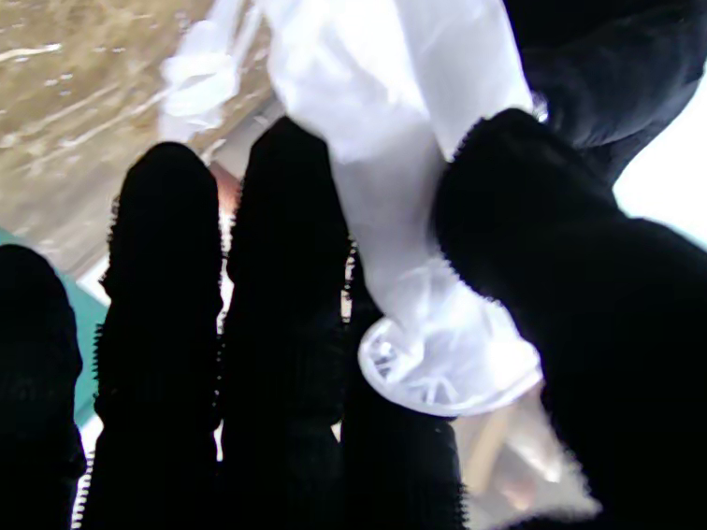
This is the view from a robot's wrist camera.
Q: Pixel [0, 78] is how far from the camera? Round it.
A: 24 centimetres.
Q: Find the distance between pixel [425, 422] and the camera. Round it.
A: 11 centimetres.
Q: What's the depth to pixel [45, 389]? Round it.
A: 9 centimetres.
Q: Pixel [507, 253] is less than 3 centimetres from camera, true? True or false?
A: False.
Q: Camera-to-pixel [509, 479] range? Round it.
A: 88 centimetres.
